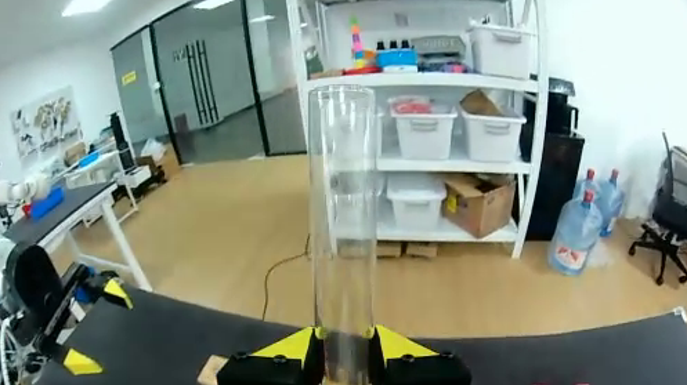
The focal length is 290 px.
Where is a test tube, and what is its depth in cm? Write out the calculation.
Pixel: (343, 181)
Edge pixels: (314, 292), (372, 291)
Size in the image = √((372 - 314)² + (292 - 291)²) = 58 px
Actual size ≈ 2.0 cm
Depth = focal length · actual size / size in the image = 290 · 2.0 / 58 = 10.0 cm
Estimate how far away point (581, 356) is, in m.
0.279
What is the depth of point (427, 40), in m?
1.169
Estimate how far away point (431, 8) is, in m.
1.321
